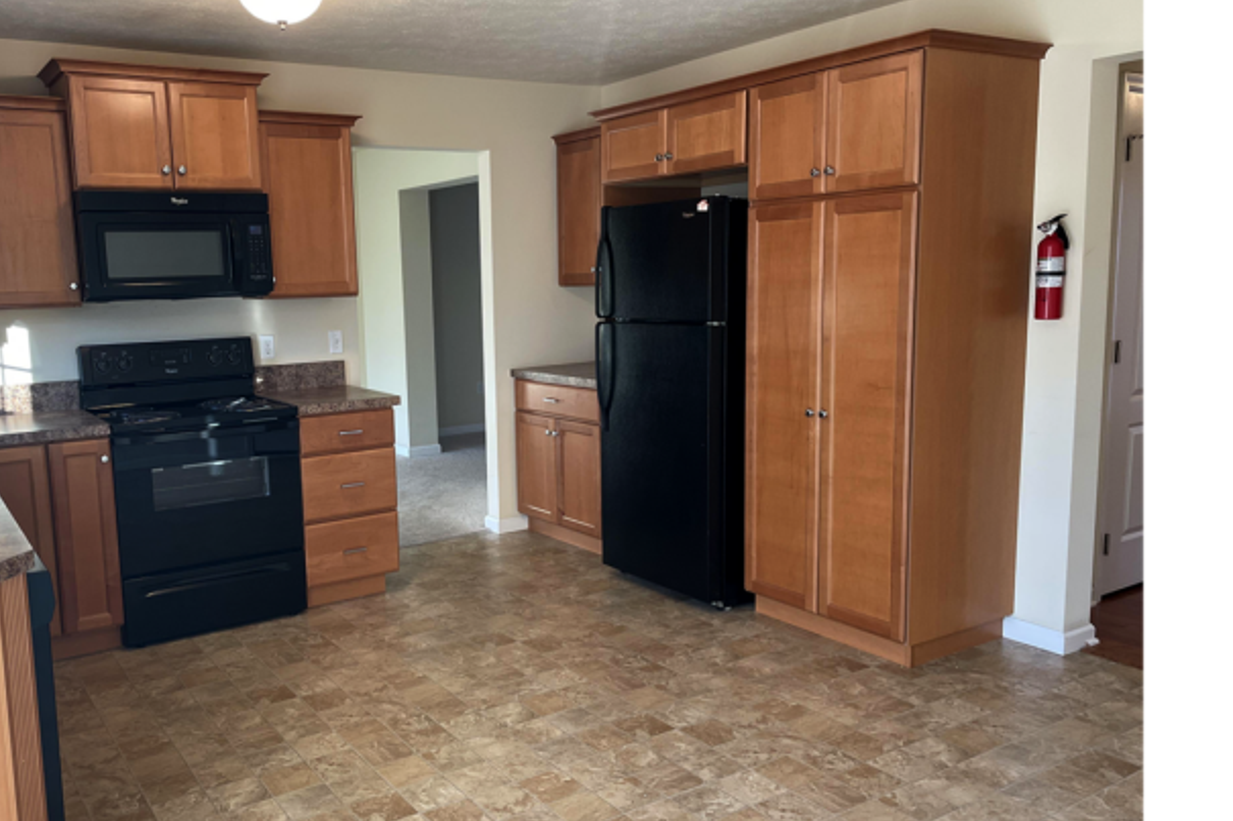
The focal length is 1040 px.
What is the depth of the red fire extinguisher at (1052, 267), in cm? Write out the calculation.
Edges: (1054, 215), (1049, 320)
Actual size ≈ 33.7 cm
Size in the image = √((1054 − 1049)² + (320 − 215)²) = 105 px
Distance from the camera = focal length × actual size / size in the image = 1040 × 33.7 / 105 = 333.8 cm
